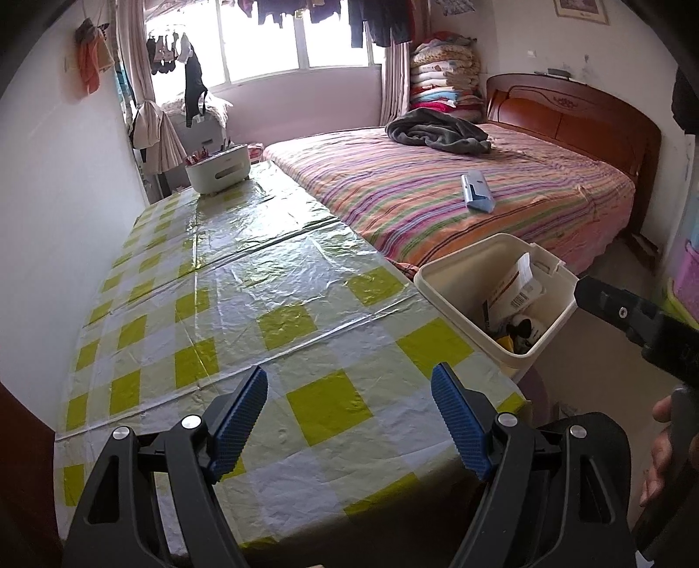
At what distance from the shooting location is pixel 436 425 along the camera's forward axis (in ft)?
0.60

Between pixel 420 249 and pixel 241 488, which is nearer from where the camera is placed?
pixel 241 488

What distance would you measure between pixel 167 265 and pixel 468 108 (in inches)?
107.63

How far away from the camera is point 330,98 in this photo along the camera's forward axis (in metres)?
2.23

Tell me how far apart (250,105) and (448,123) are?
2.08 metres

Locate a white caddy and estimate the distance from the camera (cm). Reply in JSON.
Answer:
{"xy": [219, 173], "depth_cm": 67.9}

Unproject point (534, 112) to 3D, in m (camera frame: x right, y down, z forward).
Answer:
(1.531, -1.525, 1.415)

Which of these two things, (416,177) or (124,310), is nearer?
(124,310)

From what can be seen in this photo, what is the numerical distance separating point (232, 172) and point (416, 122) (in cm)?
76.7

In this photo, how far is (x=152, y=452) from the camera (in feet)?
0.18

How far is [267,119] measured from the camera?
213.6 cm

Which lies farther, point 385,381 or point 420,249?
point 420,249

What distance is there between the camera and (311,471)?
16.7 cm

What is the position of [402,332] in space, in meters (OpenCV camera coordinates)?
(0.052, 0.035, 0.261)

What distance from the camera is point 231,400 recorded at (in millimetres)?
87

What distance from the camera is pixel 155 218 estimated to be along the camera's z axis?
680 mm

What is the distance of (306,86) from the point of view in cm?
207.1

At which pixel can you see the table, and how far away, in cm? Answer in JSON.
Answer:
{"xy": [210, 306], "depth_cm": 32.1}

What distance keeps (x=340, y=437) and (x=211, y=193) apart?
0.82 meters
